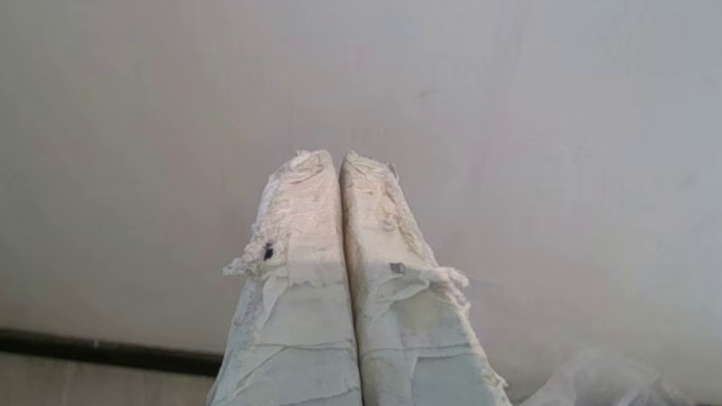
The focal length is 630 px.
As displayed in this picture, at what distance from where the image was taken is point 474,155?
55.0 cm

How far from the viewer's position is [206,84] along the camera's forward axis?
1.647ft

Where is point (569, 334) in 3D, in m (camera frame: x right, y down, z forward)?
(0.231, 0.148, 0.742)

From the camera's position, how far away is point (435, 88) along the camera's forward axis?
0.502 m

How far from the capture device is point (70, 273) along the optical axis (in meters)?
0.703

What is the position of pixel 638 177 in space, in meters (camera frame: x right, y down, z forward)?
(0.231, -0.021, 0.566)

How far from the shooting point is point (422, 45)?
0.475 metres

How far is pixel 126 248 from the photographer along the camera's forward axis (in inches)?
26.11

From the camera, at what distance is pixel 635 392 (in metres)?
0.636

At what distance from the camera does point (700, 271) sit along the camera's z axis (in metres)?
0.652

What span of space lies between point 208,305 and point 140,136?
0.869 ft

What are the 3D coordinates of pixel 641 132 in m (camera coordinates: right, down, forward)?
(0.219, -0.056, 0.530)

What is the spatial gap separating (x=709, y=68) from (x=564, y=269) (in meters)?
0.239

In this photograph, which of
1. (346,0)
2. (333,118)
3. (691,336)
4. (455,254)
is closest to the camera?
(346,0)

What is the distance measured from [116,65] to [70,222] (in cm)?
22.5

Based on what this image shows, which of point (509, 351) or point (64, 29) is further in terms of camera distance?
point (509, 351)

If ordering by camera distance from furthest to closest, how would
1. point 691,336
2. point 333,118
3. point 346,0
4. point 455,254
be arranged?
point 691,336
point 455,254
point 333,118
point 346,0

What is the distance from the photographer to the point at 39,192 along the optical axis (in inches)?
23.69

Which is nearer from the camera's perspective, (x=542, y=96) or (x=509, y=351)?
(x=542, y=96)

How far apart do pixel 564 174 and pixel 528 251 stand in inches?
4.04

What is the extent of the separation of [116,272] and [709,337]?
66.0 cm

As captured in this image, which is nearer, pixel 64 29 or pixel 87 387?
pixel 64 29

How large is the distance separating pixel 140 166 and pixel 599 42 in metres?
0.394
